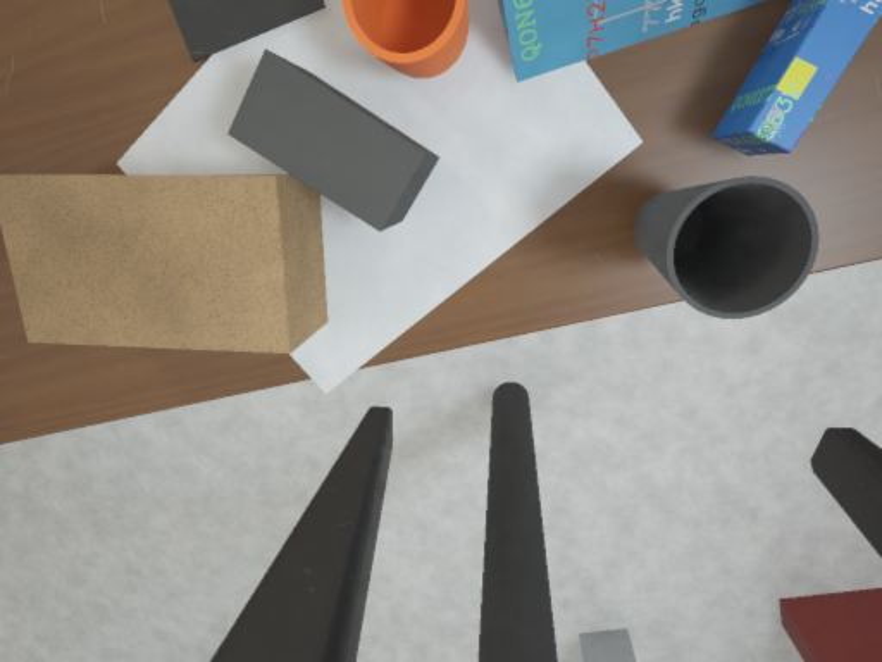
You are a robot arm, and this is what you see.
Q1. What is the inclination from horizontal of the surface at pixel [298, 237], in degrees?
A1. 90 deg.

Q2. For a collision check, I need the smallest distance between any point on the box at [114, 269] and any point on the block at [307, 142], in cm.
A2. 0.4 centimetres.

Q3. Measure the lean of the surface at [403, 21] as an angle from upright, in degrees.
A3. 90 deg.

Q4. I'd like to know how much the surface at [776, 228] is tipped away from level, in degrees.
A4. 85 deg.

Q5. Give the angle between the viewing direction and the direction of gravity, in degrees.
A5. 18 deg.

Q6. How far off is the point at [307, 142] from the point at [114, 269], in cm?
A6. 14.7 centimetres.

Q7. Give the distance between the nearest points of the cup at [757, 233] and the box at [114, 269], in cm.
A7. 20.8 centimetres.

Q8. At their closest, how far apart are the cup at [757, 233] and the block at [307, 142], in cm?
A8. 13.0 centimetres.

